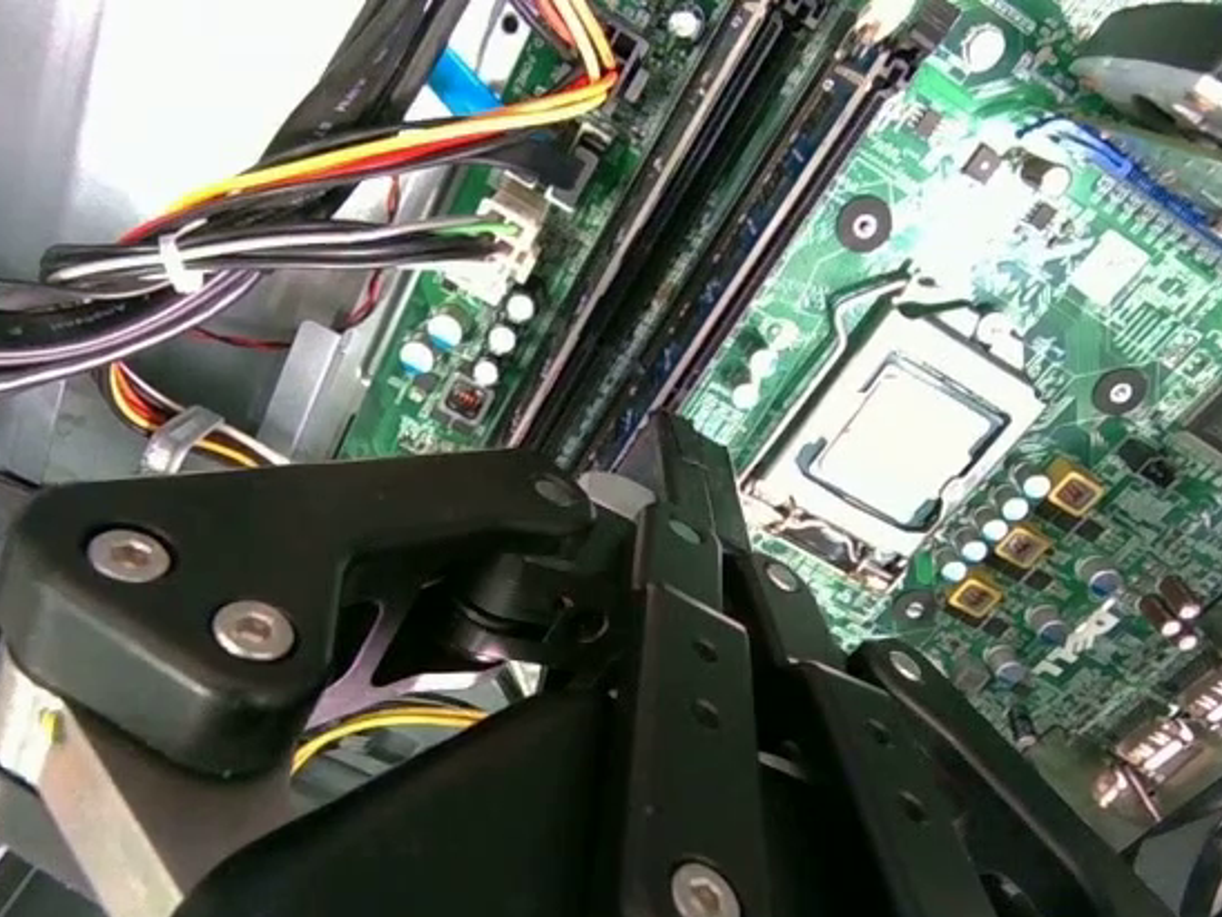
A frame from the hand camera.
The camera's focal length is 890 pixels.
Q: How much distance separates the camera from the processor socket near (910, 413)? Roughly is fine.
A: 8 inches
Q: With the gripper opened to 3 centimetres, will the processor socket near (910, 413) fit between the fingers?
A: nope
